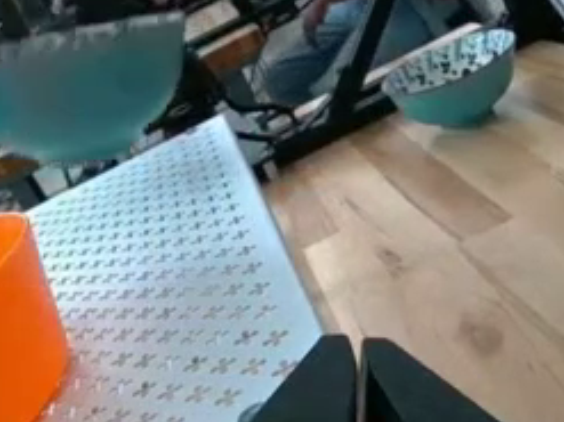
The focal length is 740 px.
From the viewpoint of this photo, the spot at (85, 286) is 12 in away.
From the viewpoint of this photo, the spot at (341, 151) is 29 in away.
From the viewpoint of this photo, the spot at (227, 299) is 9 in away.
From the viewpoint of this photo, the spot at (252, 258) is 10 in away.
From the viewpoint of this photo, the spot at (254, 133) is 32 in away.
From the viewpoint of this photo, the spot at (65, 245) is 14 in away.
